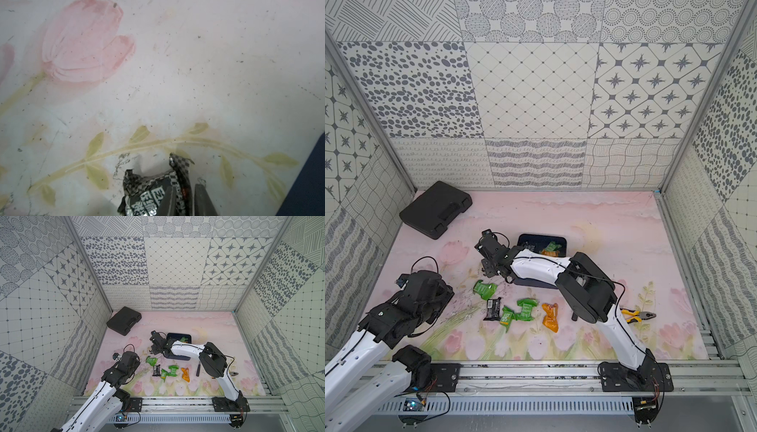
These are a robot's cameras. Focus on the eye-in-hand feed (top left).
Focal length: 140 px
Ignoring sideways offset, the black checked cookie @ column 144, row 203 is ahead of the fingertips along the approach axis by 0.5 centimeters.
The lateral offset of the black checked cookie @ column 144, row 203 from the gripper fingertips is 3.0 centimeters to the left.
